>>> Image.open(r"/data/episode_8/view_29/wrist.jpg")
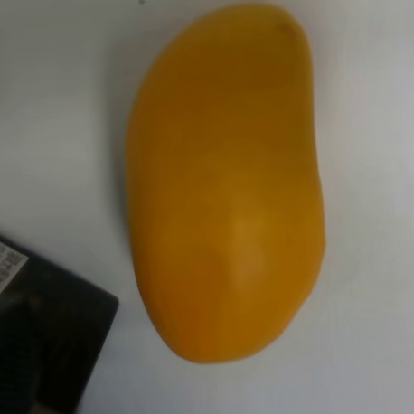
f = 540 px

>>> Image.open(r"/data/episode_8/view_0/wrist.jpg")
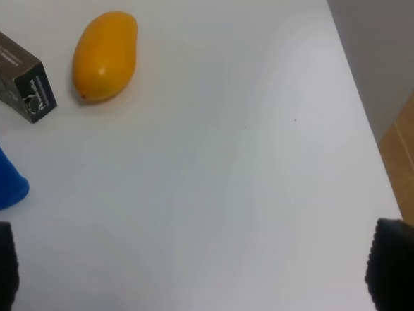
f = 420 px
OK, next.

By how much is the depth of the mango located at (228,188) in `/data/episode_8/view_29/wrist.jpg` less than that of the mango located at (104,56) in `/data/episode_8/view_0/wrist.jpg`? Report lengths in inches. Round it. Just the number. 11
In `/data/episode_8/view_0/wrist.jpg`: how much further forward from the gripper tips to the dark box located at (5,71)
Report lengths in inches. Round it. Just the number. 12
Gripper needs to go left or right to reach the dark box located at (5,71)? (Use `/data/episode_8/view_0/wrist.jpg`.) left
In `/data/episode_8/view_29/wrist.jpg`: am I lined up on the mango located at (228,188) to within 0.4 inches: no
